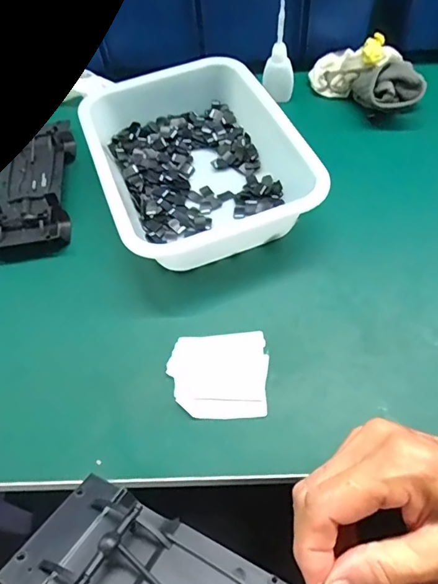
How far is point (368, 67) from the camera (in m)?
0.498
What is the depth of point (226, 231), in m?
0.434
